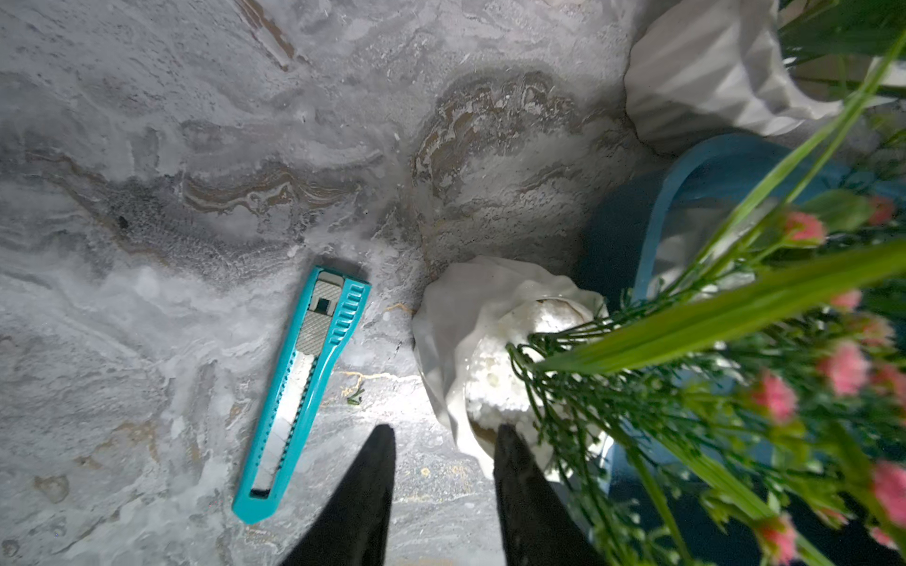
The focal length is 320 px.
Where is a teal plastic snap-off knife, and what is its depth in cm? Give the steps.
Position in the image: (335, 295)
Endpoints: (240, 518), (344, 274)
Size in pixels = sqrt((344 - 240)^2 + (518 - 274)^2) = 265 px
Physical size ≈ 14.0 cm
Depth = focal length * physical size / size in pixels = 320 * 14.0 / 265 = 16.9 cm
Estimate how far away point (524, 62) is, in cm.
19.6
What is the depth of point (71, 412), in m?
0.159
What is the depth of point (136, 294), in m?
0.160
